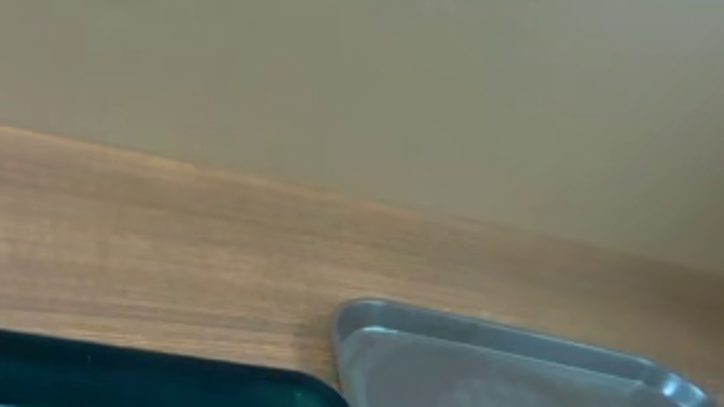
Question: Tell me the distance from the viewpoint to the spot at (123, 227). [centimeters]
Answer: 48.7

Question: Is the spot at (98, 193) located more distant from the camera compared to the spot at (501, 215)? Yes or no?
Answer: No.

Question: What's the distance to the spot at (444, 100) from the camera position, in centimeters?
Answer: 66.2

